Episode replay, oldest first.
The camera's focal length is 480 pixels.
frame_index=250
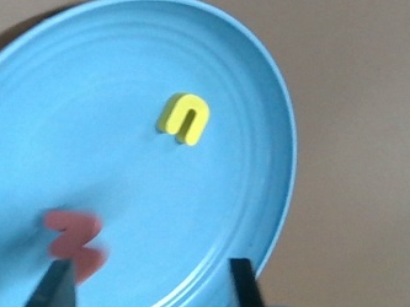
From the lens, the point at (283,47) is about 28cm away.
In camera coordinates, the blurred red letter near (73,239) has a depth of 22cm.
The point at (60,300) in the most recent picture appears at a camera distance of 14cm.
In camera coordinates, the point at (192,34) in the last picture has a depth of 22cm.
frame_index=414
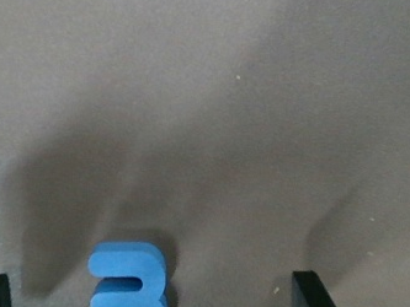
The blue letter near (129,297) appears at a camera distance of 15cm.
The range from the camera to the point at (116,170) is 15cm.
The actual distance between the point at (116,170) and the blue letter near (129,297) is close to 4cm.
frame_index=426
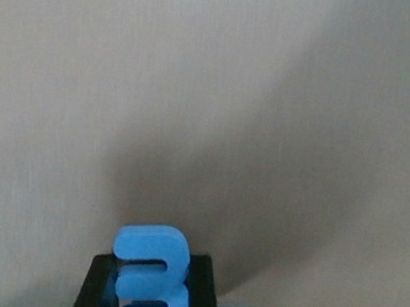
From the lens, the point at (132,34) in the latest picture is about 15cm away.
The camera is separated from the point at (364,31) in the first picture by 32cm.
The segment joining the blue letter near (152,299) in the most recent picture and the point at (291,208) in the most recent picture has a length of 5cm.
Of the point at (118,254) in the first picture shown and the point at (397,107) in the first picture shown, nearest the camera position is the point at (118,254) in the first picture shown.
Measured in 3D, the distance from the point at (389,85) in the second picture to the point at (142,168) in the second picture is 8cm.
